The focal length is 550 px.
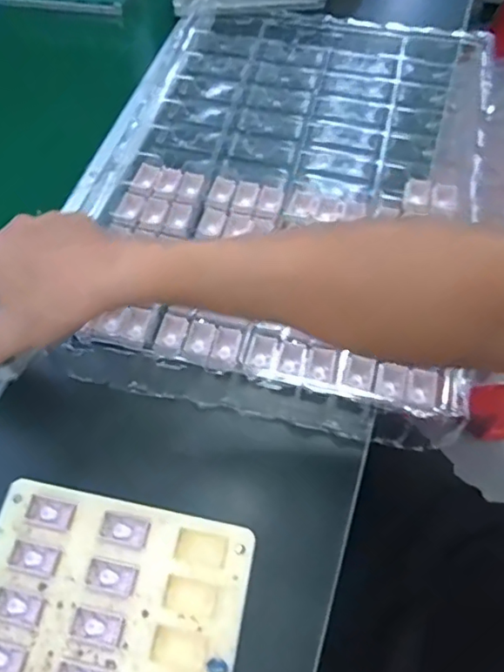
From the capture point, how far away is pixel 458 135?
622 mm

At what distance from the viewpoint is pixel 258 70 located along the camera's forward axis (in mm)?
673

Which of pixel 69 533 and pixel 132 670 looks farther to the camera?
pixel 69 533

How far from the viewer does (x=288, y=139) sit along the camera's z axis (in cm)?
61.2

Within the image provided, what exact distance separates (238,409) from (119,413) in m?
0.10

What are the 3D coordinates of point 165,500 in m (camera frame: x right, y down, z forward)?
(-0.068, 0.129, 0.412)

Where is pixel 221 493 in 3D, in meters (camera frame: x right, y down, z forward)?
(-0.025, 0.124, 0.421)

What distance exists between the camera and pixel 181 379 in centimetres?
44.7

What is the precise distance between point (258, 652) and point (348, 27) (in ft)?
2.20

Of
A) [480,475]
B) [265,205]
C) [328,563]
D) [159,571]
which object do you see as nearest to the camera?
[159,571]

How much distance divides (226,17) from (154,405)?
528 millimetres

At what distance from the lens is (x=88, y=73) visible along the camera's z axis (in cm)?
100.1

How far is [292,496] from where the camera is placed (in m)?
0.42

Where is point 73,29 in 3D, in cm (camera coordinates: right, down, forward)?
(-30.4, -50.9, 94.7)

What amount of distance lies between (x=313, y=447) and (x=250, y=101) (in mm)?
413

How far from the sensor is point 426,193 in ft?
1.86

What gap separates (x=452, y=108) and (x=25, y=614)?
0.65 m

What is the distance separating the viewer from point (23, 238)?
32.7cm

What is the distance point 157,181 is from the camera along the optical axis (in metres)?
0.57

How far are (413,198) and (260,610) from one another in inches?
15.97

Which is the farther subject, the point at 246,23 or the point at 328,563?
the point at 246,23

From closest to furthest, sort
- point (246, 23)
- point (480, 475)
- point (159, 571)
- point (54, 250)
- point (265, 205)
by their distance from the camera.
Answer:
point (54, 250) → point (159, 571) → point (265, 205) → point (246, 23) → point (480, 475)

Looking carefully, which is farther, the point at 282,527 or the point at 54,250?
the point at 282,527
